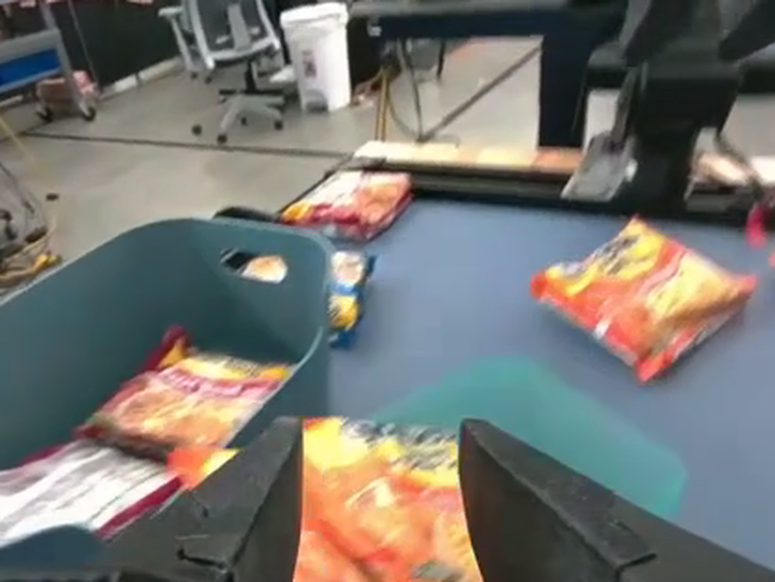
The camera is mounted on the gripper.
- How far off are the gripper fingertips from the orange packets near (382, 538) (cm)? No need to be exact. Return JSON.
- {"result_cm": 16}
